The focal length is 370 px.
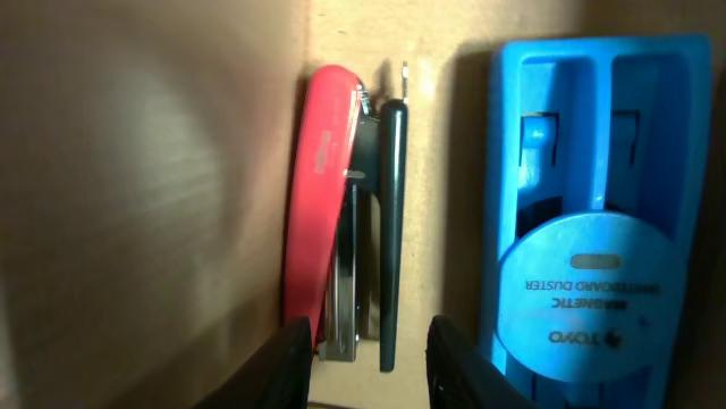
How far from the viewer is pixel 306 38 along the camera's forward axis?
11.9 cm

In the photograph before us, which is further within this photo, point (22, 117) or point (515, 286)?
point (515, 286)

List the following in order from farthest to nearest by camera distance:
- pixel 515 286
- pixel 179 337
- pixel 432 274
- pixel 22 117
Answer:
pixel 432 274 > pixel 515 286 > pixel 179 337 > pixel 22 117

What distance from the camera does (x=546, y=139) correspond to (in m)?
0.10

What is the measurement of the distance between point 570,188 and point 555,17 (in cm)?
5.3

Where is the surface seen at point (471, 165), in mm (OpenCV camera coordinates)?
(35, -13, 124)

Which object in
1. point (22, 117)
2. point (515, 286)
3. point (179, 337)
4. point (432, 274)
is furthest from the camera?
point (432, 274)

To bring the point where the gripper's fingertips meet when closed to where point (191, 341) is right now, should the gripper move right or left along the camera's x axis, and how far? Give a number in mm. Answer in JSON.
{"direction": "left", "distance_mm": 36}

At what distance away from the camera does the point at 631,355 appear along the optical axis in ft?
0.34

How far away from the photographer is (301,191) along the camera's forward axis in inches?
4.45

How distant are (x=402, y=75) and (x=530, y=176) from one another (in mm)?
51

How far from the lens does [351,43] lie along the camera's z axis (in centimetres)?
12.0

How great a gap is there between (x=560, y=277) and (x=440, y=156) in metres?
0.05

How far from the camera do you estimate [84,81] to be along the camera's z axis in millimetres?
47

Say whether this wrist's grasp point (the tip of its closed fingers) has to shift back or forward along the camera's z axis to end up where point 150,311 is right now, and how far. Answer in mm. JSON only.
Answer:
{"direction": "back", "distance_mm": 31}

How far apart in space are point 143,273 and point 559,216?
3.90 inches

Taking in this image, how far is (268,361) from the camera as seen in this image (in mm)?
68

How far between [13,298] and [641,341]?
137 mm

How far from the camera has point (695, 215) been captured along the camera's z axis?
95 mm

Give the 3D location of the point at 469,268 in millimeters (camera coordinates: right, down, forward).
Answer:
(37, 23, 132)

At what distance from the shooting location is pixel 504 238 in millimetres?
103

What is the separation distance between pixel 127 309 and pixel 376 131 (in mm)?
76

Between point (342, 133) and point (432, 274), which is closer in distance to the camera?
point (342, 133)

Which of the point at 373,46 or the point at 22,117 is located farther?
the point at 373,46

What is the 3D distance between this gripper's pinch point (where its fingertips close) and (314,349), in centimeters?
4.0

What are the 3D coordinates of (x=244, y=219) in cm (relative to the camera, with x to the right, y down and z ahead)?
(-3.1, 0.4, 9.3)

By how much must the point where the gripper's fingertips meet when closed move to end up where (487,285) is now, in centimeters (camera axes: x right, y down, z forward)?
(3.8, -0.9, 1.8)
